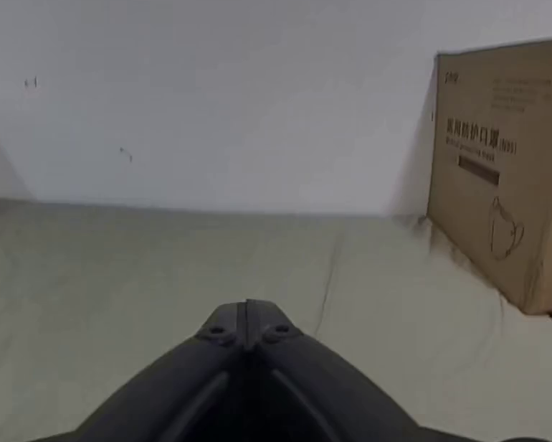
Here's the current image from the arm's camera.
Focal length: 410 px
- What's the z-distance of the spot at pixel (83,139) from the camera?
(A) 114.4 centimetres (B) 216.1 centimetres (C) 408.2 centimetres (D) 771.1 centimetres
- A
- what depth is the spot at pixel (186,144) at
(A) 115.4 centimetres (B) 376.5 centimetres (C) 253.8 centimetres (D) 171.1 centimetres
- A
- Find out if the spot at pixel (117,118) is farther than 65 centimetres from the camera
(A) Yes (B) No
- A
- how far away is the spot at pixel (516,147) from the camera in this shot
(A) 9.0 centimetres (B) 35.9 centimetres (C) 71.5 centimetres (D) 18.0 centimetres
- C
